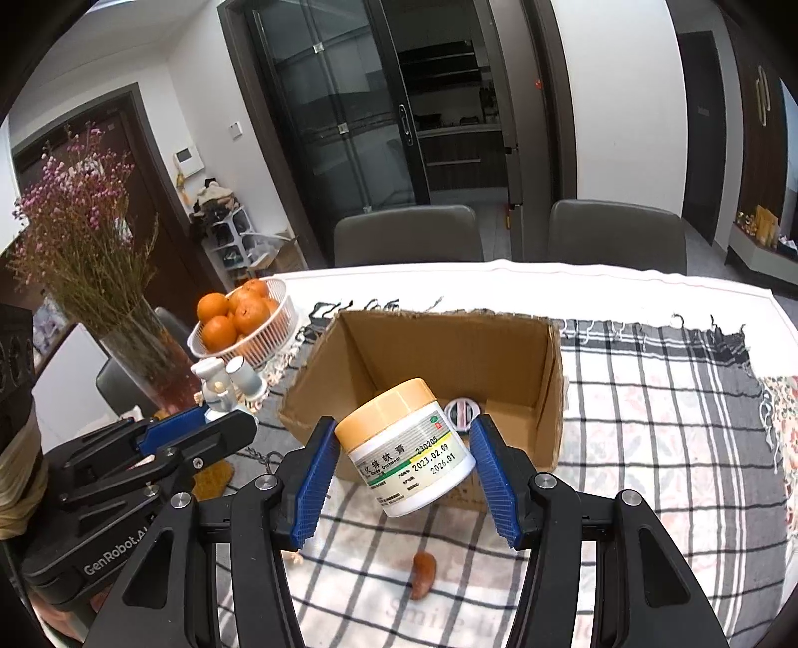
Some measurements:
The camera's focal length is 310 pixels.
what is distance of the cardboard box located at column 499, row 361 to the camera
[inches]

approximately 12.5 inches

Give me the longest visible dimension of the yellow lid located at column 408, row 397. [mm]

approximately 36 millimeters

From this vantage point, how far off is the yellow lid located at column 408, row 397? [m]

approximately 0.101 meters

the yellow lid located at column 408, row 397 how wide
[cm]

approximately 1.0 centimeters

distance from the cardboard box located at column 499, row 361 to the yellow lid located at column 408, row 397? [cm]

approximately 23.9 centimeters

